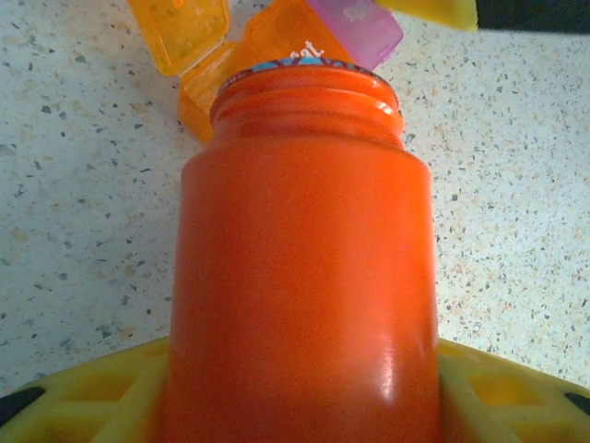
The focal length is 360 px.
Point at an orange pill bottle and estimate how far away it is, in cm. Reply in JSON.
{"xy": [304, 277], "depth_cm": 5.2}
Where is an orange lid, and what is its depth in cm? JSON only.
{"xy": [180, 32], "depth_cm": 9.7}
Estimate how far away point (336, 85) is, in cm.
6.1
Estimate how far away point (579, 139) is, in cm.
21.3
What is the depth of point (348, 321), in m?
0.052
